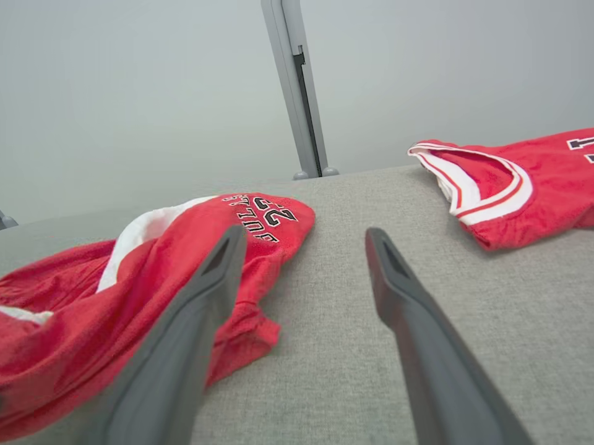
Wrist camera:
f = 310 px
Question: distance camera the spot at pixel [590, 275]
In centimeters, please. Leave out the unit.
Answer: 19

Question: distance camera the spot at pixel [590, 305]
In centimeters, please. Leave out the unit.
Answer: 17

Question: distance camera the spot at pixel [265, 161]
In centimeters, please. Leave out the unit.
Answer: 71

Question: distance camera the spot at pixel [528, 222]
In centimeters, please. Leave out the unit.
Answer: 22

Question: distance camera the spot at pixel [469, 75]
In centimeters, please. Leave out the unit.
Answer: 55

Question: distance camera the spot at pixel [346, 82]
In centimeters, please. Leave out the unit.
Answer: 59

